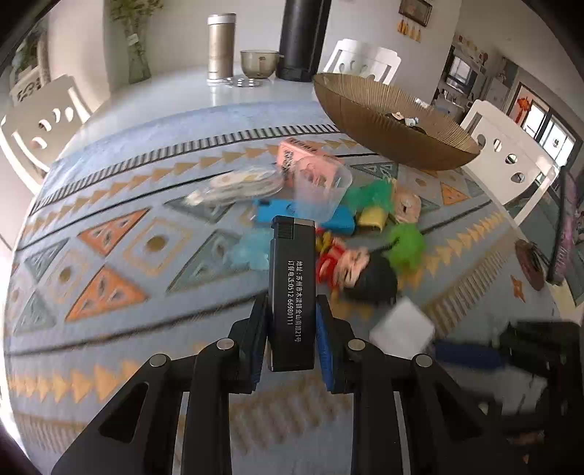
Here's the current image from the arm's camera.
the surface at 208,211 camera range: 17.3 cm
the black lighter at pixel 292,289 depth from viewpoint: 11.1 cm
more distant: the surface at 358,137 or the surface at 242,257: The surface at 358,137
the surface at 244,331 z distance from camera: 8.7 cm
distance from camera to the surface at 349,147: 26.5 cm
